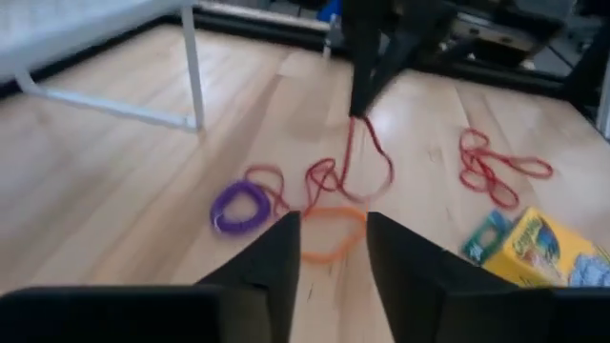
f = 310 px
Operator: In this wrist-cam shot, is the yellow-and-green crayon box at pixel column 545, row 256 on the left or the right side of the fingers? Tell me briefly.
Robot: right
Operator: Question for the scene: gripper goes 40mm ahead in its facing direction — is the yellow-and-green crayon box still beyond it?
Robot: Yes.
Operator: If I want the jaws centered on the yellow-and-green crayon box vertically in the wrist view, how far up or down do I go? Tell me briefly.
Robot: Looks like 76mm down.
